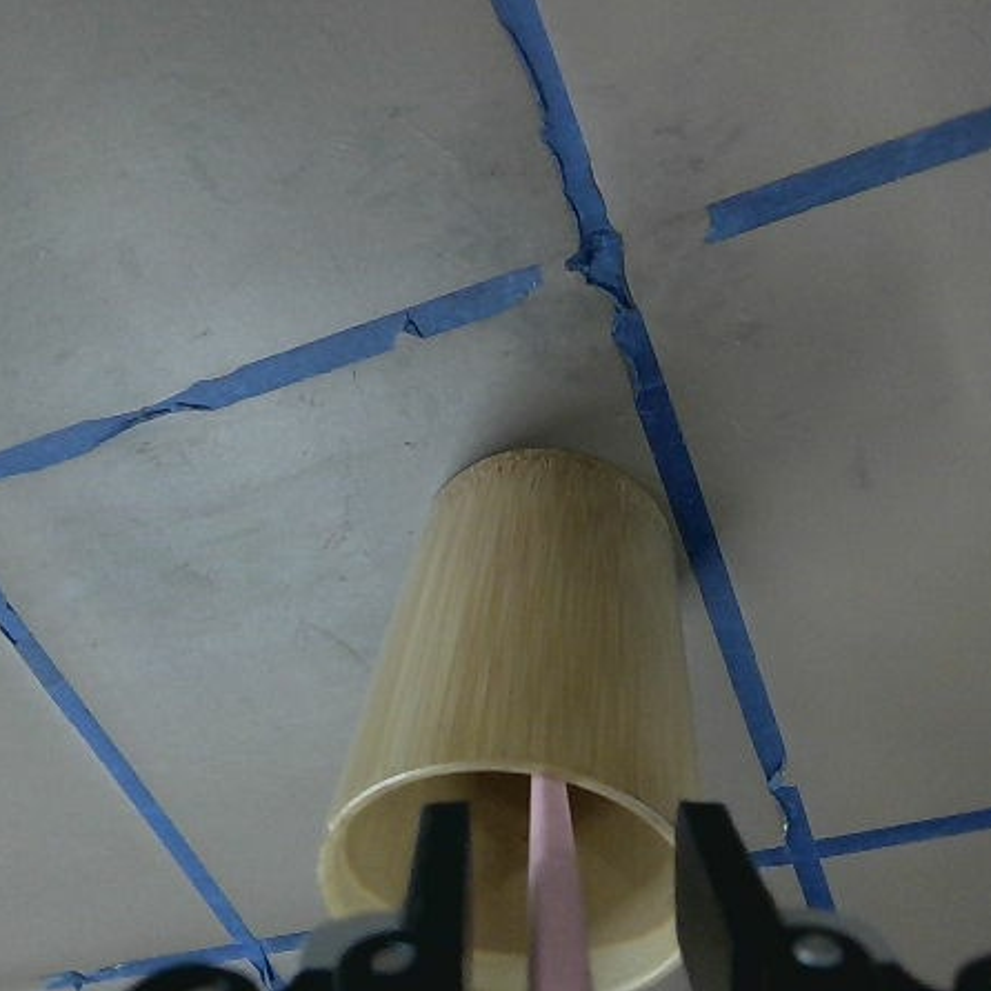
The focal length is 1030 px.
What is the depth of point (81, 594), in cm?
35.4
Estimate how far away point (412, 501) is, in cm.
32.2
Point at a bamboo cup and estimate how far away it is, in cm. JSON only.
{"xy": [532, 649], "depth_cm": 22.8}
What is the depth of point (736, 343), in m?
0.286
